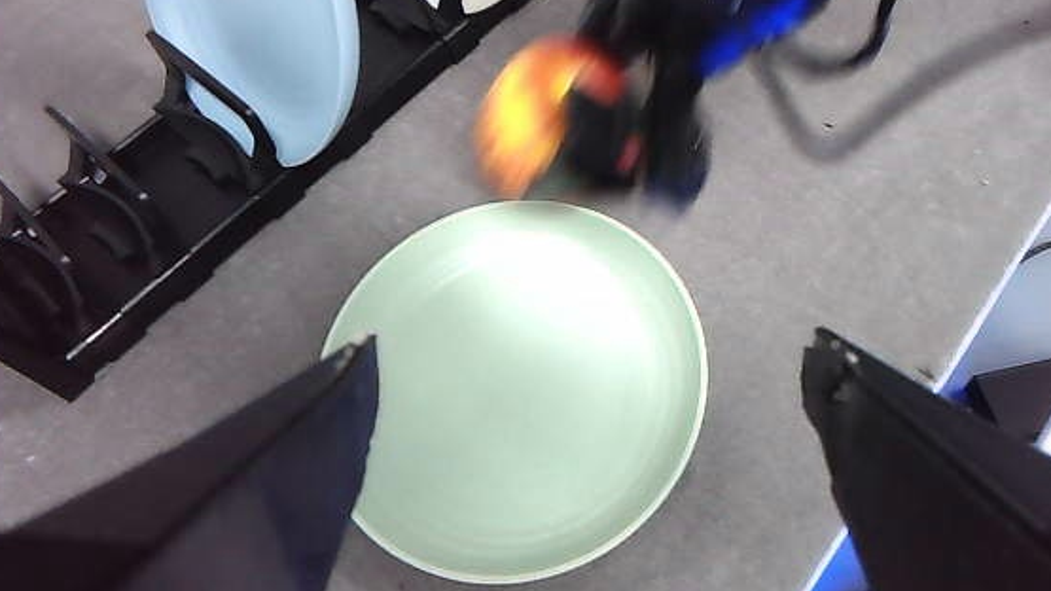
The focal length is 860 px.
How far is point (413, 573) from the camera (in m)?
0.42
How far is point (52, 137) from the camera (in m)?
0.59
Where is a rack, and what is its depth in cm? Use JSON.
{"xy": [182, 203], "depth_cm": 53.4}
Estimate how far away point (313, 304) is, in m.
0.50
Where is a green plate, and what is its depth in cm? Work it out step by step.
Pixel: (521, 387)
Edges: (487, 203), (556, 574)
Apparent size = sqrt((556 - 487)**2 + (574 - 203)**2) = 377 px
Actual size ~ 19.9 cm
Distance from the camera = focal length * actual size / apparent size = 860 * 19.9 / 377 = 45.4 cm
